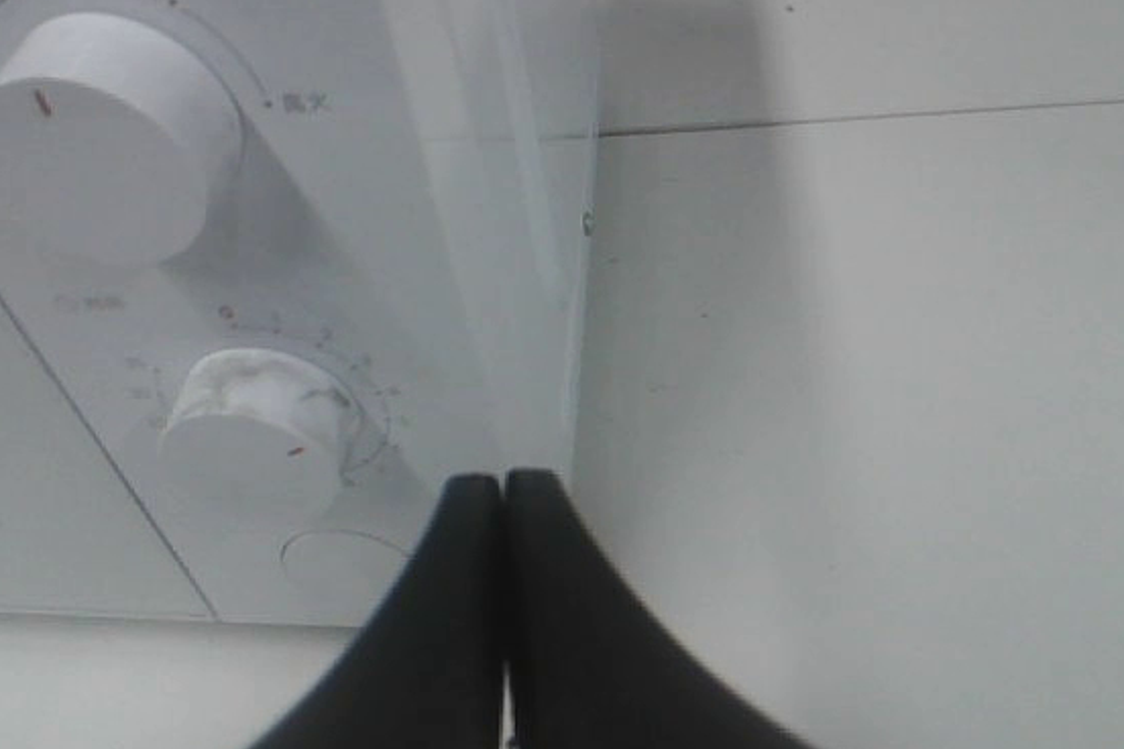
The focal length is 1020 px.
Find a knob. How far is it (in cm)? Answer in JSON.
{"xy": [104, 133], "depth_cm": 14.4}
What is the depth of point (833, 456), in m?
0.304
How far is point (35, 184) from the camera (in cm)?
15.1
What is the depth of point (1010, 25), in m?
0.461
